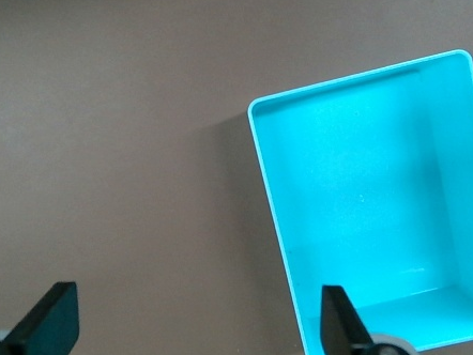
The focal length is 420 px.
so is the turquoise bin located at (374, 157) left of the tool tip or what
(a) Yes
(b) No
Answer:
(b) No
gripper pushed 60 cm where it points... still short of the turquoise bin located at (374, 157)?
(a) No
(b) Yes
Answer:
(a) No
